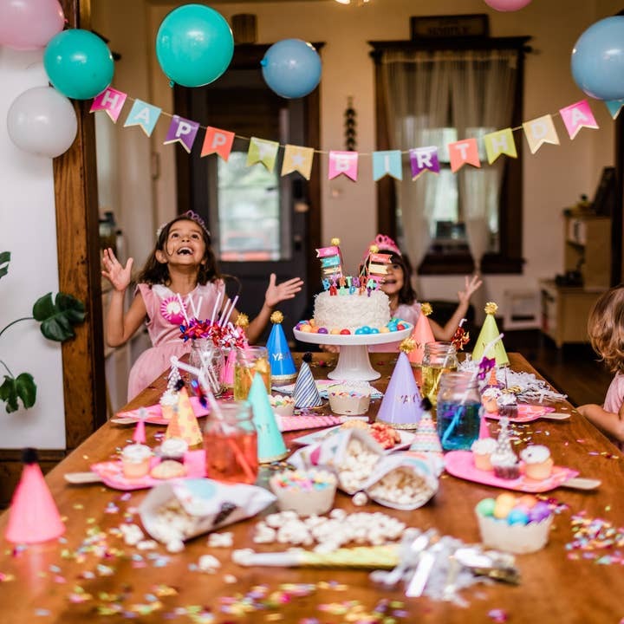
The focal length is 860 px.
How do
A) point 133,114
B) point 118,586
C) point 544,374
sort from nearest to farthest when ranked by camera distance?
point 118,586 < point 544,374 < point 133,114

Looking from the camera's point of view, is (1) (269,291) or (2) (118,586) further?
(1) (269,291)

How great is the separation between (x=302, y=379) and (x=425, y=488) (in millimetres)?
768

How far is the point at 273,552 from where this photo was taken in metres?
1.30

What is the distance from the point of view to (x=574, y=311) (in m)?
6.84

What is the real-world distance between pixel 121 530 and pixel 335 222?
19.8 feet

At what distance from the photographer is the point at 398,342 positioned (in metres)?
3.40

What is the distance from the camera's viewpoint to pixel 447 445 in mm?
1770

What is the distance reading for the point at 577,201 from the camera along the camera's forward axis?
7.37 metres

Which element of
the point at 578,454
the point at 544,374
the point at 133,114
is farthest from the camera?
the point at 133,114

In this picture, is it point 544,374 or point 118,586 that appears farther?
point 544,374

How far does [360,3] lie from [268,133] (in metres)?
4.50

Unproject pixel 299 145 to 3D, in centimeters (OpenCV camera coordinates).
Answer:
(-10, -138, 717)

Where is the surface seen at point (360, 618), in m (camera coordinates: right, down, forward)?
(0.06, 0.39, 1.10)

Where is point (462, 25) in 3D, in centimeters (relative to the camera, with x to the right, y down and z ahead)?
(122, -233, 704)

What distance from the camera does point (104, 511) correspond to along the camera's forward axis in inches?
57.6

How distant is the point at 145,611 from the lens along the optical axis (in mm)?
1127

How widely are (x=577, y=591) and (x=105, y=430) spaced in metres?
1.16

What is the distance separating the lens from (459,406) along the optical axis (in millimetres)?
1751

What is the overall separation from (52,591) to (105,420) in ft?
8.35

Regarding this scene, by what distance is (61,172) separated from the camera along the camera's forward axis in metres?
3.42

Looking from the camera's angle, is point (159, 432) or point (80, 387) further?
point (80, 387)

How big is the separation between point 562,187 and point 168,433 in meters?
6.19
